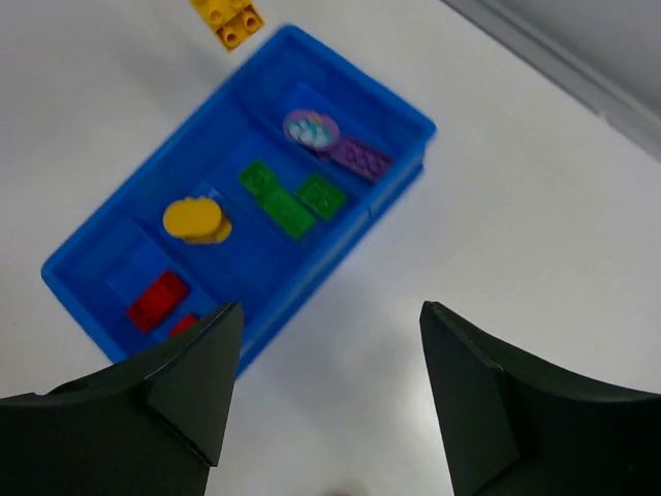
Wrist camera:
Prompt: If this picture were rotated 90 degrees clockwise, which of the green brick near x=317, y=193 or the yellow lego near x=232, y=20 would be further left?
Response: the green brick

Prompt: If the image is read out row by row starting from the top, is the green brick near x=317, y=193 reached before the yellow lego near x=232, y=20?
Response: no

